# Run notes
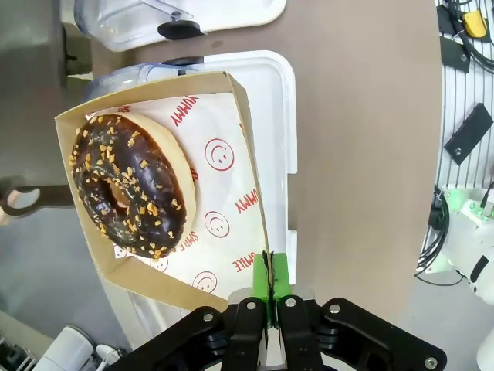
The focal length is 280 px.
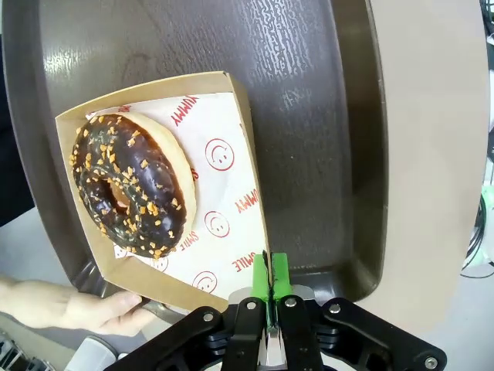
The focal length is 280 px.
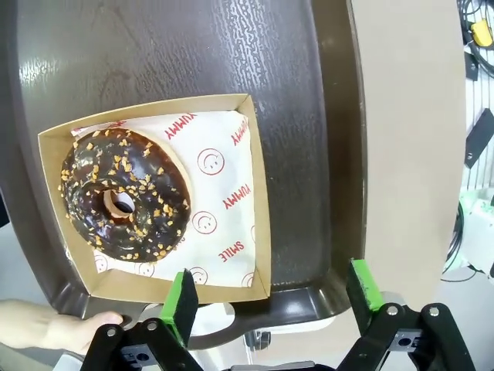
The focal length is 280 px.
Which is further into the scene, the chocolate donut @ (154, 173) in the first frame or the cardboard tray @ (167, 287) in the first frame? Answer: The cardboard tray.
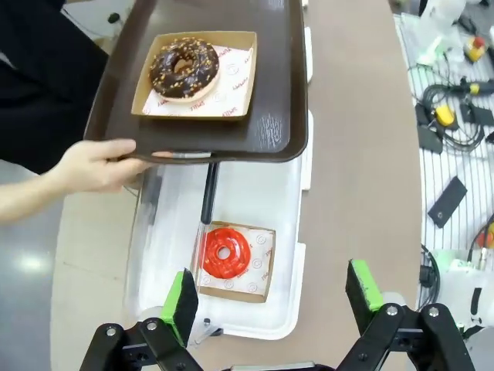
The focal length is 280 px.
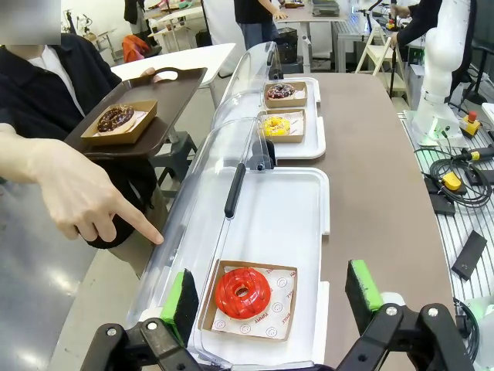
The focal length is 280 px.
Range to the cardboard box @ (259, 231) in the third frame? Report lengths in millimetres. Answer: Approx. 154 millimeters.
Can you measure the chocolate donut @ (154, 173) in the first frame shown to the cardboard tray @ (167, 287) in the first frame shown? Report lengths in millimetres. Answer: Approx. 92 millimeters.
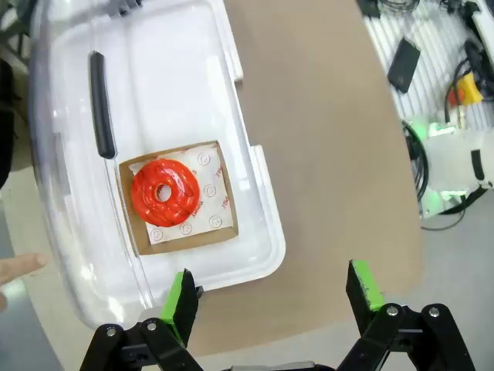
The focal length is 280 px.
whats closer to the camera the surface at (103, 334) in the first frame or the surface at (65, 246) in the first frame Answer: The surface at (65, 246) in the first frame.
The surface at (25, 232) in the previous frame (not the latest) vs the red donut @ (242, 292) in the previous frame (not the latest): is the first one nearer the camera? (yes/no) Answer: No.
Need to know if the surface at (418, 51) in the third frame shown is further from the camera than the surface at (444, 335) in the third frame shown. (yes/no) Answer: Yes.
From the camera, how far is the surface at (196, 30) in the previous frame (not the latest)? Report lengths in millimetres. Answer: Approx. 3678 millimeters.
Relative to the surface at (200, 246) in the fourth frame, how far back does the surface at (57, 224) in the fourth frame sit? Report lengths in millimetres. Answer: Approx. 1055 millimeters.
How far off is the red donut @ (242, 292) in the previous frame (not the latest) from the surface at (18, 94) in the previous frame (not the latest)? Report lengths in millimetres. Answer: Approx. 602 millimeters.
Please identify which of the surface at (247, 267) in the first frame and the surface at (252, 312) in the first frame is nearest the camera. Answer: The surface at (252, 312) in the first frame.
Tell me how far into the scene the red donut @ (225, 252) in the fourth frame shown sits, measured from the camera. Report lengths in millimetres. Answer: Approx. 491 millimeters.
